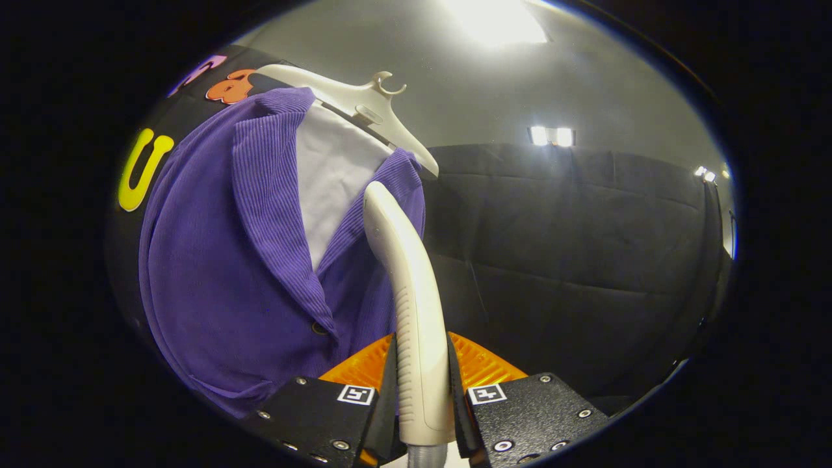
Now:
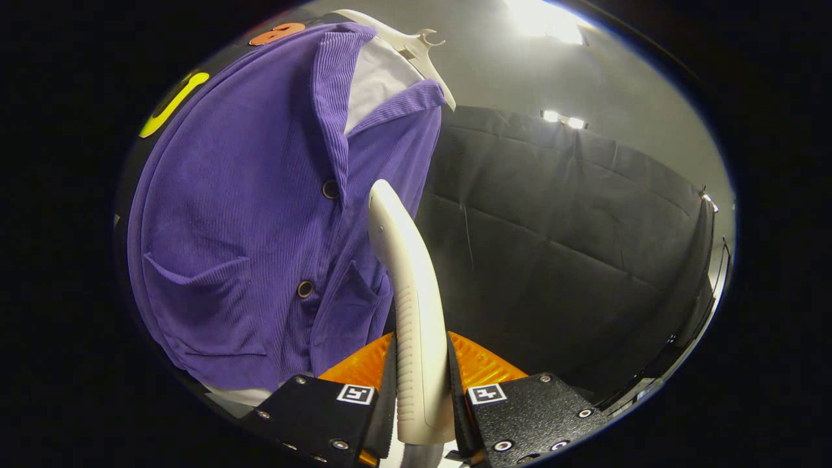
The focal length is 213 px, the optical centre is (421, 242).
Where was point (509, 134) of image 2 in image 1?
[501, 173]
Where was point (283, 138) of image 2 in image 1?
[250, 294]
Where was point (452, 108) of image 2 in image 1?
[436, 173]
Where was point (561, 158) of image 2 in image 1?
[560, 188]
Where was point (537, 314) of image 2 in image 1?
[561, 356]
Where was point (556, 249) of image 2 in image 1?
[572, 290]
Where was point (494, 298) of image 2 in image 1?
[516, 349]
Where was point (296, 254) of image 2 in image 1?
hidden
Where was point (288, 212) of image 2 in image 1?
[287, 356]
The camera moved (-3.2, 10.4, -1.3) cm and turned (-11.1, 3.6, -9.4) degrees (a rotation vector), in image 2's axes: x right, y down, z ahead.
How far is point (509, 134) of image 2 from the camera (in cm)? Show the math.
Match in image 1: (501, 173)
Lens distortion: too large to triangulate
Depth ≈ 70.2 cm
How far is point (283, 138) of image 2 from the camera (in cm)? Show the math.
Match in image 1: (250, 294)
Lens distortion: too large to triangulate
Depth ≈ 13.6 cm
